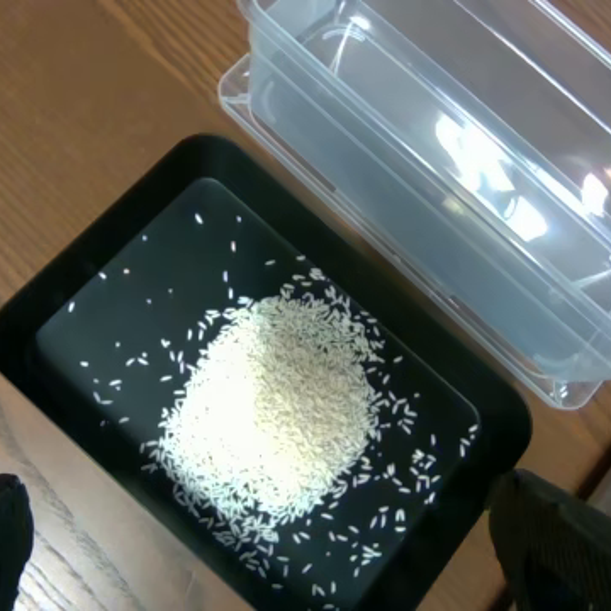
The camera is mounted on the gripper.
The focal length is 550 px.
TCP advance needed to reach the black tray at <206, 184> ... 29.3 centimeters
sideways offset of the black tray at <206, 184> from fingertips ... 3.4 centimeters to the left
